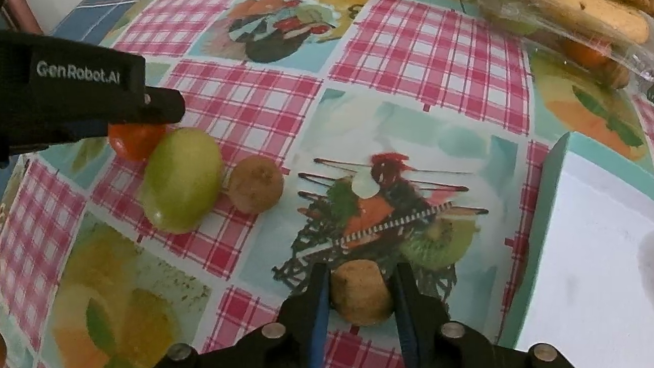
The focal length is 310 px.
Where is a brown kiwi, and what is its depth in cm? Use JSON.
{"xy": [362, 292], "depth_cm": 10.6}
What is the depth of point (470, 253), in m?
0.139
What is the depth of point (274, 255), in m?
0.140
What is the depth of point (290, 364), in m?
0.066
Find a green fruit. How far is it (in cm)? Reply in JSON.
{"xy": [183, 178], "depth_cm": 11.8}
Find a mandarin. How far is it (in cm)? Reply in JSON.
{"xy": [132, 142], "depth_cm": 13.0}
